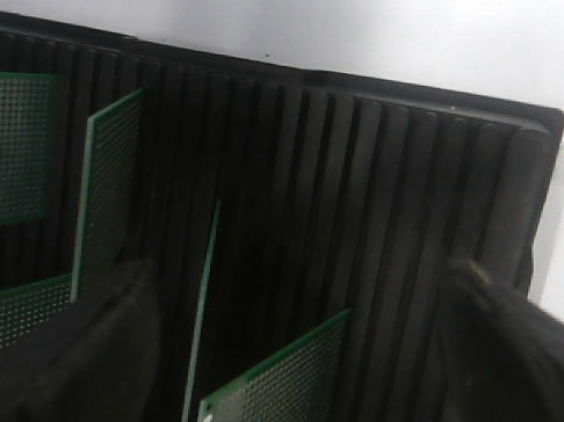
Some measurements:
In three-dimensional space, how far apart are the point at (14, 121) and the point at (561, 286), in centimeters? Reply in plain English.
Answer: The point at (14, 121) and the point at (561, 286) are 21.4 cm apart.
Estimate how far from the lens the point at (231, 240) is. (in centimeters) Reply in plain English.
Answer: The z-distance from the camera to the point at (231, 240) is 21.7 cm.
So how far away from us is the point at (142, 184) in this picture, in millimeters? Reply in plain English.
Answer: The point at (142, 184) appears at a camera distance of 225 mm.
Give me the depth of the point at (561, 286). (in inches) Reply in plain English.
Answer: Relative to the camera, the point at (561, 286) sits at a depth of 8.4 in.
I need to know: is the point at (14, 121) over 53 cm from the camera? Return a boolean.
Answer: false
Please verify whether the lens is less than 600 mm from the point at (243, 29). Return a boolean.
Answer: true
